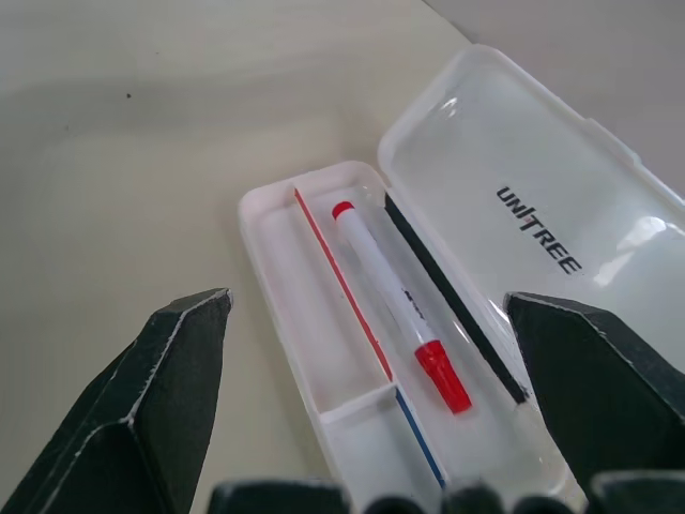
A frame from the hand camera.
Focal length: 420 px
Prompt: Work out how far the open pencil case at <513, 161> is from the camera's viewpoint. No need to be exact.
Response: 20 cm.

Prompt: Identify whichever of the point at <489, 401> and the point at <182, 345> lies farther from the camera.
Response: The point at <489, 401>.

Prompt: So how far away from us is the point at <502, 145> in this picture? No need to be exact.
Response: 21 cm.

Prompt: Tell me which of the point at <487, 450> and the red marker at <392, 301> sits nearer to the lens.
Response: The point at <487, 450>.

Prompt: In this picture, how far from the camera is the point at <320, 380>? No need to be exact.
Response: 20 cm.

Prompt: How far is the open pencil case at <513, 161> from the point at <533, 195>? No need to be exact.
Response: 2 cm.

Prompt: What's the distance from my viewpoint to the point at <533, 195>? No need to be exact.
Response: 19 cm.

